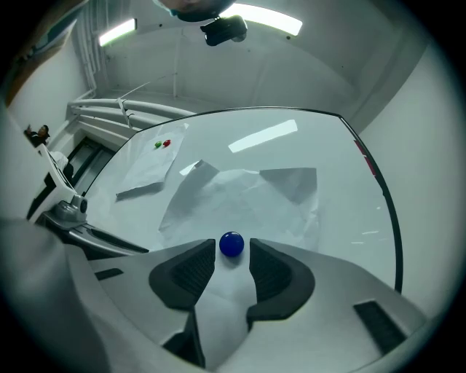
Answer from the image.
Does the round blue magnet have a width larger than 1 cm?
=> Yep
How much distance separates the camera from the round blue magnet (cm)? A rough figure will do. Just the number.
=> 11
